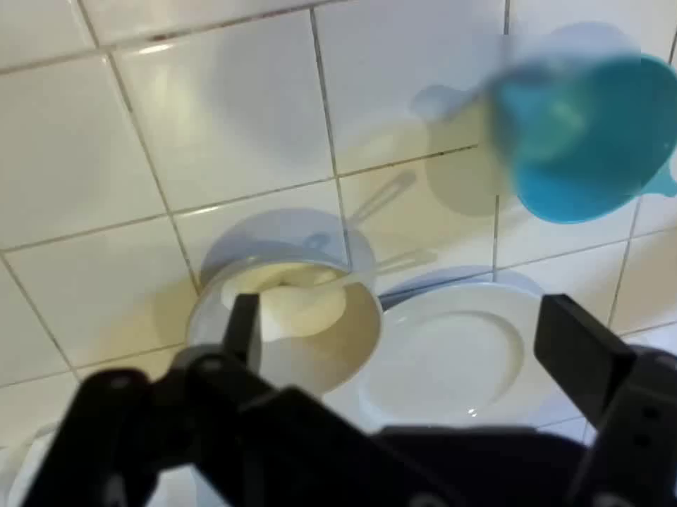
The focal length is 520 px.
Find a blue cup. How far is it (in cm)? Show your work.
Pixel: (589, 103)
Opposite edges: (564, 29), (615, 208)
Span in pixels = √((615 - 564)² + (208 - 29)²) = 186 px
True span ≈ 11.2 cm
Distance = focal length · true span / span in pixels = 520 · 11.2 / 186 = 31.3 cm
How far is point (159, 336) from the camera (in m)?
0.39
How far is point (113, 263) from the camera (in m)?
0.35
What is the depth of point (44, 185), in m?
0.31
